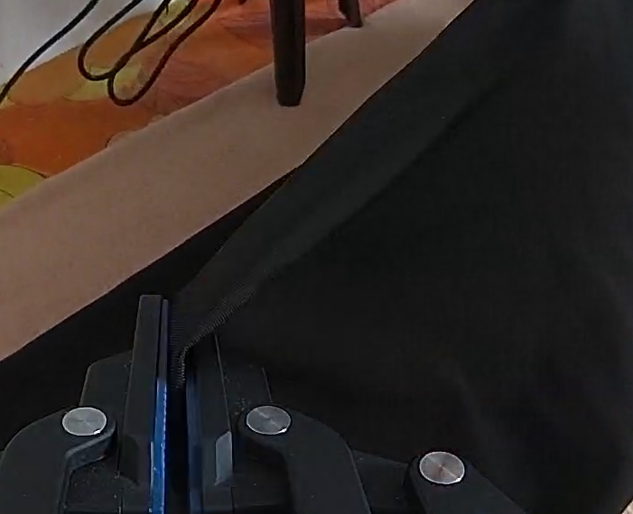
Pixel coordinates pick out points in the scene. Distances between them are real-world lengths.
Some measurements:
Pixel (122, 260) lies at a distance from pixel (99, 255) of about 0.011 m.
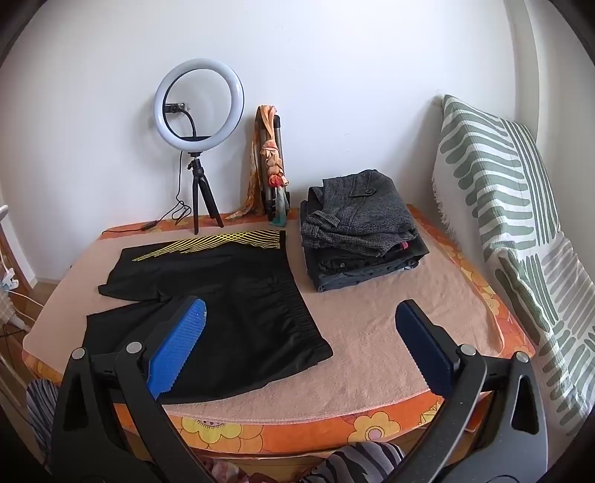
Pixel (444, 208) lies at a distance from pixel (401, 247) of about 0.339 m.
